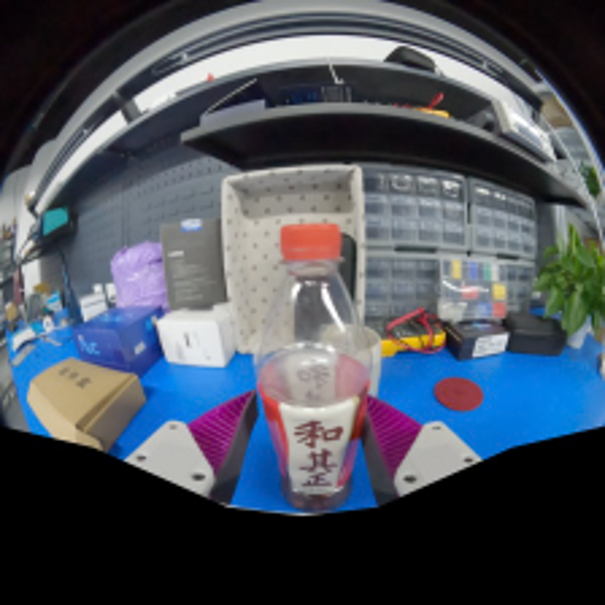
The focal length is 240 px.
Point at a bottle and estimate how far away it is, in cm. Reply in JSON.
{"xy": [311, 357], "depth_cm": 9.6}
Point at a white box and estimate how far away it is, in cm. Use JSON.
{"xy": [203, 338], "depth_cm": 40.3}
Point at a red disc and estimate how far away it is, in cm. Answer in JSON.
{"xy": [455, 392], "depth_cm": 28.6}
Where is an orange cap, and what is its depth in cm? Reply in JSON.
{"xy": [298, 241], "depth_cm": 9.8}
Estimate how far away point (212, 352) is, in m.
0.41
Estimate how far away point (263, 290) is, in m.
0.50
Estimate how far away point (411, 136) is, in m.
0.34
